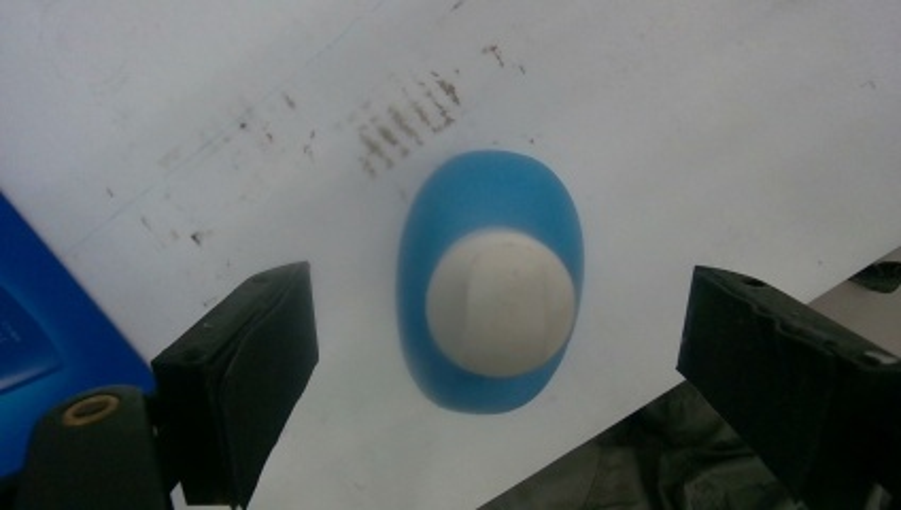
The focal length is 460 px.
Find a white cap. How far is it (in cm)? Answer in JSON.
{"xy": [502, 304], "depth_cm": 9.3}
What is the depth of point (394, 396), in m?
0.306
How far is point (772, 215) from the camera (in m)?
0.287
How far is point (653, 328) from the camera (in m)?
0.299
